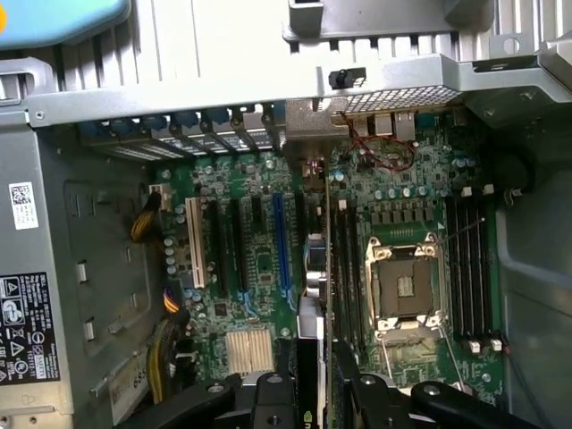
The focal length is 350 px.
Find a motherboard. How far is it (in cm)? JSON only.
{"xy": [417, 315], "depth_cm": 34.1}
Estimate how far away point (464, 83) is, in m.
0.199
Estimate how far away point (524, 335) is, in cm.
30.9
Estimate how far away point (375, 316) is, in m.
0.341
